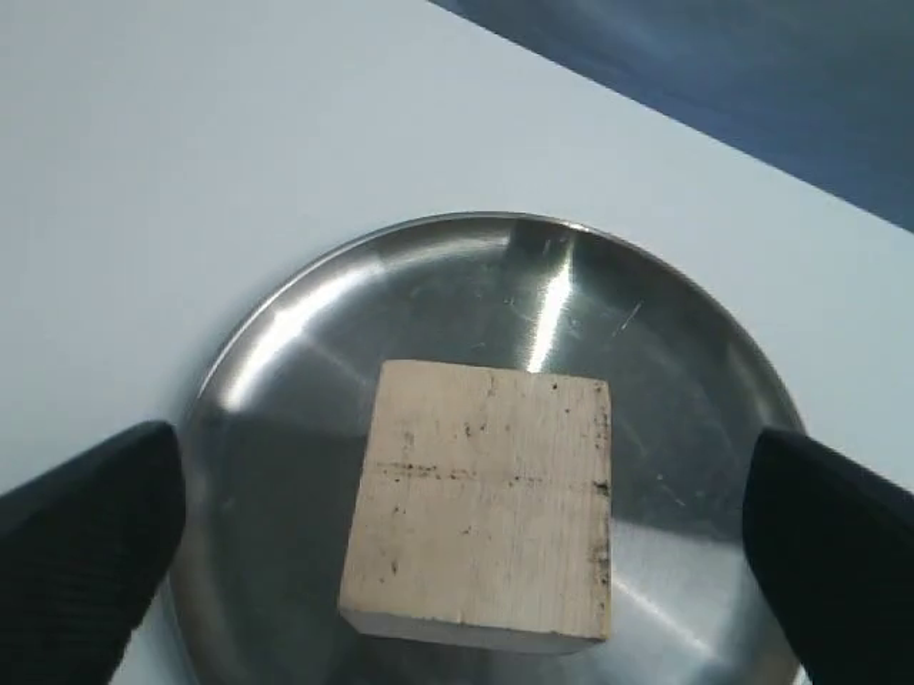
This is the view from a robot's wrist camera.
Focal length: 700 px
What is the forward (approach-axis) distance from the jaw tips to the plate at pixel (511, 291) in centimetres? Reply in plain English. Answer: 22.4 centimetres from the fingertips.
Where is the plate left-right relative to the gripper fingers, and how far in centimetres? Reply in plain English. Answer: Probably 2.8 centimetres to the right.
